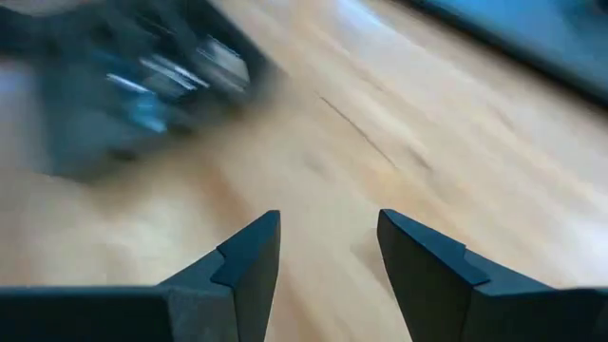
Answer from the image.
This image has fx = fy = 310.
1. Judge whether the surface at column 418, row 261 lies more than 48 mm away from the camera.
yep
2. From where this photo was taken, how far away is the surface at column 102, row 138? Answer in mm.
roughly 349 mm
3. What distance separates the surface at column 381, row 298 from the camera? Answer in mm.
roughly 238 mm
4. Is the surface at column 321, row 54 at less than 900 mm from the camera?
yep
5. Need depth of the surface at column 62, row 261 from the camera. Answer in mm.
roughly 269 mm
6. Please tell me the depth of the surface at column 101, row 41 as seen from the camera. Answer in mm.
roughly 423 mm
